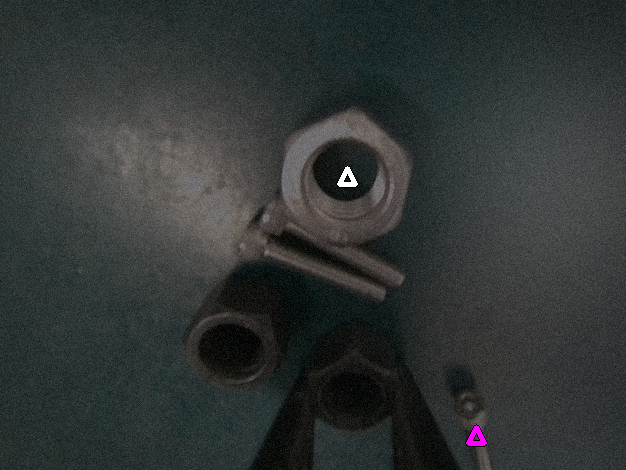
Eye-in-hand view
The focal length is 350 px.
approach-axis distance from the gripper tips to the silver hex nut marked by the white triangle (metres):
0.009
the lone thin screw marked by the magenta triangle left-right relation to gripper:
right
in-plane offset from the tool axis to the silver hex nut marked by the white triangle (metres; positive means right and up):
(+0.001, +0.055)
